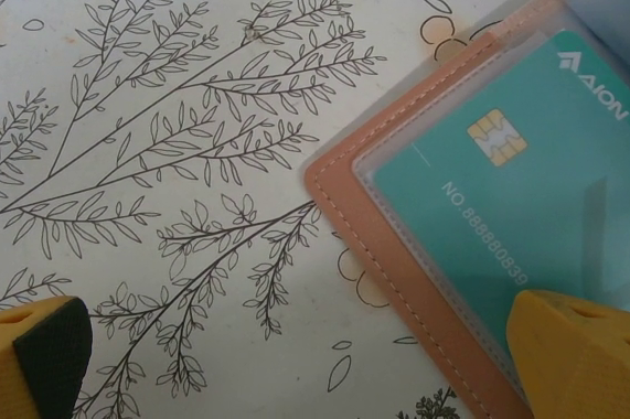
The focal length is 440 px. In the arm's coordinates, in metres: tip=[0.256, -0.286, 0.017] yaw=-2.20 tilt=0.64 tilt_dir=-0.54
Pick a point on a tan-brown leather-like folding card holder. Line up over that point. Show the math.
Tan-brown leather-like folding card holder: pixel (382, 265)
Where the gripper would land: (301, 308)
Offset right in the picture ≈ 0.020 m
Offset up in the picture ≈ 0.010 m
Picture right, in the arm's axes = (cos(yaw), sin(yaw)) = (cos(-2.20), sin(-2.20)) = (-0.589, -0.808)
Picture up, in the arm's axes = (-sin(yaw), cos(yaw)) = (0.808, -0.589)
Move = offset right × picture right + offset up × picture up = 0.020 × (-0.589, -0.808) + 0.010 × (0.808, -0.589) = (-0.004, -0.022) m
Goal = tip + move = (0.256, -0.286) + (-0.004, -0.022) = (0.252, -0.308) m
Length of the move = √((-0.004)² + (-0.022)²) = 0.022 m
Lined up before moving (within 0.02 m)? 0.022 ≥ 0.02, so no
